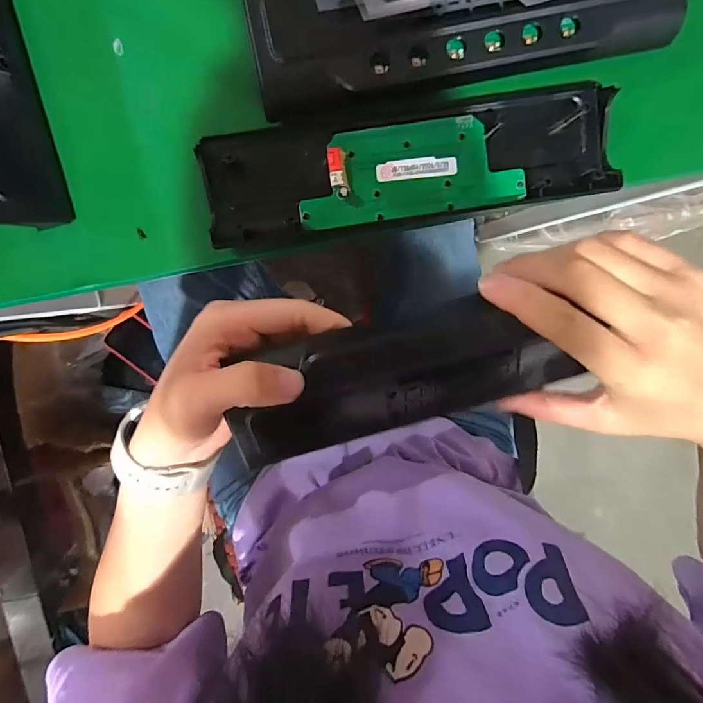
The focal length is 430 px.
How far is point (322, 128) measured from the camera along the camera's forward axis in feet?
0.834

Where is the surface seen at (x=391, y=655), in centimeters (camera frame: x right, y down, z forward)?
(1.9, 14.7, 21.9)

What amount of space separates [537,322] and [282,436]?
0.142 meters

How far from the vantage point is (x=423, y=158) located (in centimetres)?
26.2

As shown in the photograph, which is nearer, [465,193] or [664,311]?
[664,311]

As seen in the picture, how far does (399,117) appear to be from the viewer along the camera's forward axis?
0.259 metres

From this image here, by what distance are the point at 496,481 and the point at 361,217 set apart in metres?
0.290

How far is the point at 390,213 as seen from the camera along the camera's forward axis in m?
0.266

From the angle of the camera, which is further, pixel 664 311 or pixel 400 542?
pixel 400 542

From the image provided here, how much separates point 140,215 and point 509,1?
0.248 metres

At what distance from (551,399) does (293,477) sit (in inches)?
10.02

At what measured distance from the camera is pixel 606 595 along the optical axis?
0.769 feet

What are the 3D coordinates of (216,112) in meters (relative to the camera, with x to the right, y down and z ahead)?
(-0.082, -0.145, 0.255)

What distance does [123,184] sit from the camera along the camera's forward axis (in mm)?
264

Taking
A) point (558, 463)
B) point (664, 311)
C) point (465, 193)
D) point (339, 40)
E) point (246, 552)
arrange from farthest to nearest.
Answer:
point (558, 463), point (246, 552), point (465, 193), point (339, 40), point (664, 311)

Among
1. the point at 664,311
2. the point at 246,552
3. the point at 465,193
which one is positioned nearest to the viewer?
the point at 664,311

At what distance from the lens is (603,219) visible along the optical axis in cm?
67.0

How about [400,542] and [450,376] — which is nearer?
[450,376]

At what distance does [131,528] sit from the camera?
0.274 m

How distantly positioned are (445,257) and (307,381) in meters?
0.380

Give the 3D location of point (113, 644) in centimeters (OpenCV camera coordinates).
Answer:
(-16.3, 19.9, 29.8)

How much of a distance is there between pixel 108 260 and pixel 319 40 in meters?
0.183

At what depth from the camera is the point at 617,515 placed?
3.484 ft
